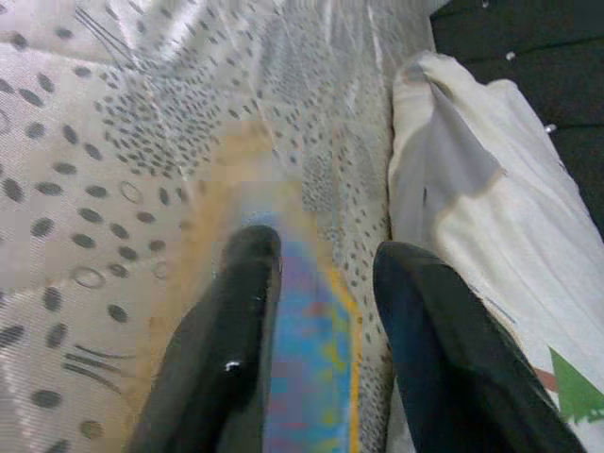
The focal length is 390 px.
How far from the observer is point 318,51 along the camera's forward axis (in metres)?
0.422

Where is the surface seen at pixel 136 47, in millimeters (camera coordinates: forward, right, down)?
(213, -94, -99)

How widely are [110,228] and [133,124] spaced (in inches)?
2.35

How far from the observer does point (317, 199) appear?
0.316 meters

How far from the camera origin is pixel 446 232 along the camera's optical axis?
0.324 meters

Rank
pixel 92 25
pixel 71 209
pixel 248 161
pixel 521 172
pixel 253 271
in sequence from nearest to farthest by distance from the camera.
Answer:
pixel 253 271 → pixel 71 209 → pixel 92 25 → pixel 248 161 → pixel 521 172

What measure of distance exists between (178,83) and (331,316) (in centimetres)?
18.4

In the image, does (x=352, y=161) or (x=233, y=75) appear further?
(x=352, y=161)

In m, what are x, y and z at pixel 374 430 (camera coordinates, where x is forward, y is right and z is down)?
(0.274, 0.050, 0.147)

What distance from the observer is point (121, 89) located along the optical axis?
0.195m

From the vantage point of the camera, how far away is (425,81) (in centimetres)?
50.2

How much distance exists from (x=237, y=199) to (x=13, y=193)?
116 mm

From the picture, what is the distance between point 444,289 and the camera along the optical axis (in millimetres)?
71

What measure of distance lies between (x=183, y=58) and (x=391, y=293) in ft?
0.713

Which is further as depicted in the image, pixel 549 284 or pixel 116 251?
pixel 549 284

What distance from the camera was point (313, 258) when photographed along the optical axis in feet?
0.928

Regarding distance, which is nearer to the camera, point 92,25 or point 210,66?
point 92,25

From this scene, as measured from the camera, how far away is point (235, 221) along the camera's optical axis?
0.752 ft

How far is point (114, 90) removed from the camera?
192 mm

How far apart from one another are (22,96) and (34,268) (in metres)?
0.072

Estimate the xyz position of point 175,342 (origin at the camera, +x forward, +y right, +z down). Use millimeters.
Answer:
(79, -27, 24)

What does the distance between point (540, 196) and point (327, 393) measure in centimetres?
26.0

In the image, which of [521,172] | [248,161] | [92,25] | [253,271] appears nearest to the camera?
[253,271]
